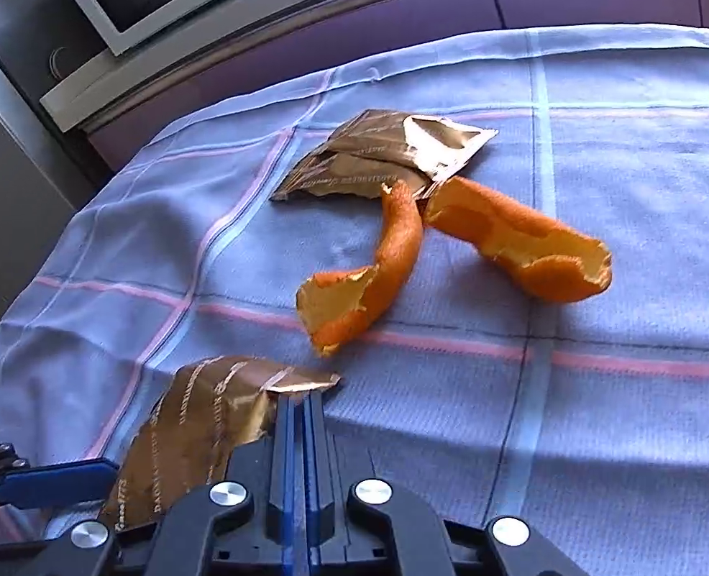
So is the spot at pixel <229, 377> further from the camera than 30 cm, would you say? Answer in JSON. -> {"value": false}
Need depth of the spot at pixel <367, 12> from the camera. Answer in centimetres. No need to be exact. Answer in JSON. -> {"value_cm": 50}
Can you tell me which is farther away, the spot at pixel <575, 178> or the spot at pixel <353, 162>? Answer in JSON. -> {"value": "spot at pixel <353, 162>"}
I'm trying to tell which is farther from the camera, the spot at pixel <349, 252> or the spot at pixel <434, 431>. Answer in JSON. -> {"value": "spot at pixel <349, 252>"}
